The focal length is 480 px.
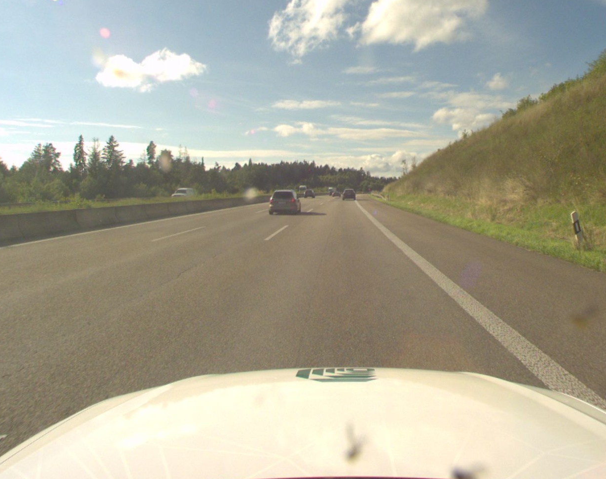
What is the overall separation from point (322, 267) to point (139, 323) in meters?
4.39

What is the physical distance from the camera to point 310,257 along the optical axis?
35.4 feet

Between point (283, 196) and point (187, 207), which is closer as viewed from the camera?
point (283, 196)

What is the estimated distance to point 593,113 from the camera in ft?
84.3

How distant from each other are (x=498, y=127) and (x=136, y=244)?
5178 centimetres

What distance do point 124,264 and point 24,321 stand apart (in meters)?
4.41

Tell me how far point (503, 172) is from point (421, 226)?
9.78 metres

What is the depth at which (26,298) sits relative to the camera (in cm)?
739

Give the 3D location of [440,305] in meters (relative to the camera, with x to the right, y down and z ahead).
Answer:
(1.78, 0.82, 6.24)

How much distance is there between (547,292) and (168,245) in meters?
10.3

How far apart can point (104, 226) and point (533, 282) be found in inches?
750

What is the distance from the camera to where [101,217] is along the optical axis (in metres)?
22.3

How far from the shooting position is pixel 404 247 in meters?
12.3

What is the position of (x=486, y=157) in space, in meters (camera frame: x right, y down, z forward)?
(15.57, -6.81, 39.23)

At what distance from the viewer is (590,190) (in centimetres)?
1614

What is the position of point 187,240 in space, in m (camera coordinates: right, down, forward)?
(-3.52, -0.02, 15.08)

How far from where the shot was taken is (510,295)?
6.68 meters

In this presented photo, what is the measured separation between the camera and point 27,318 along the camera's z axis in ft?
20.4

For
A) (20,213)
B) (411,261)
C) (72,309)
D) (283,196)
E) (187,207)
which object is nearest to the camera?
(72,309)

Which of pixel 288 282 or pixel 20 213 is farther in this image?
pixel 20 213

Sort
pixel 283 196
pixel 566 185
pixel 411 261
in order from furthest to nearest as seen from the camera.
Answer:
pixel 283 196
pixel 566 185
pixel 411 261

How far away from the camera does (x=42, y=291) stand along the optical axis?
7833mm

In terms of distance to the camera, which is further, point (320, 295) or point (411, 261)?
point (411, 261)
